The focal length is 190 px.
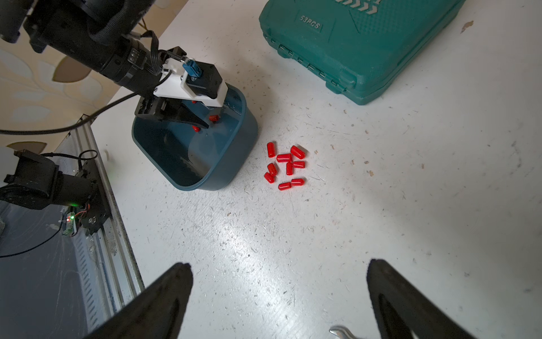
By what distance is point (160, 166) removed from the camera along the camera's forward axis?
1.004 feet

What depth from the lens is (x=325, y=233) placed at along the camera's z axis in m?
0.243

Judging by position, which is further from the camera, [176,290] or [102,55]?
[102,55]

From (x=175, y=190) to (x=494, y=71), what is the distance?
0.493 m

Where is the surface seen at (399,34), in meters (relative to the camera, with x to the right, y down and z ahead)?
(0.146, -0.145, 0.223)

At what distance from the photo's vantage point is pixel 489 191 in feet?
0.642

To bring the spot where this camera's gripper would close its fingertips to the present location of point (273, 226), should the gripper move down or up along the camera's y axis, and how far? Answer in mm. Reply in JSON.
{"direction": "down", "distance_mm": 30}

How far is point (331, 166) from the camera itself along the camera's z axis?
0.264m

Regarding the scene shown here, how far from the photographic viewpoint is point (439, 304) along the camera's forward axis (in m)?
0.188

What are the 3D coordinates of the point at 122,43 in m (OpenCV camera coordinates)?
(-0.179, -0.135, 0.222)

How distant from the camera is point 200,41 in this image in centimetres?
46.3

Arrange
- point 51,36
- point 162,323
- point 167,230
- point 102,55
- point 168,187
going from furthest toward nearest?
point 168,187, point 167,230, point 102,55, point 51,36, point 162,323

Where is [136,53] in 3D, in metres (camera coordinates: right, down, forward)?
(-0.169, -0.128, 0.230)

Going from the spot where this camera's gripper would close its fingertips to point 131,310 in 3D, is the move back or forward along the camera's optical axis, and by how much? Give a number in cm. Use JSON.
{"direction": "back", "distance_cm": 3.3}

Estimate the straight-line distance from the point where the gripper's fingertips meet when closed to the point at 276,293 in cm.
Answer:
18.3

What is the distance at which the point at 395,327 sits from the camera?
0.253 feet

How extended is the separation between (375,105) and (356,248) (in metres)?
0.179

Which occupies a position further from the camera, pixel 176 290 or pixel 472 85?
pixel 472 85

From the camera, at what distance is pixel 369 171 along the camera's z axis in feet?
0.800

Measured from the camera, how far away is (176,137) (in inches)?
15.72

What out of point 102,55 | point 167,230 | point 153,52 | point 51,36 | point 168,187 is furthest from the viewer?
point 168,187

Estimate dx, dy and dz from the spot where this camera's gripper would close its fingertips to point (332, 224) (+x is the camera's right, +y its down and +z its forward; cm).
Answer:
(7.3, 1.8, 14.8)

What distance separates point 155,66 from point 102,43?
1.95 inches

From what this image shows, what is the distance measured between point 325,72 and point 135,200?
0.431 m

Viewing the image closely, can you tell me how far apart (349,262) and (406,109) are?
19.4 centimetres

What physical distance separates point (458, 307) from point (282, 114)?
0.296 m
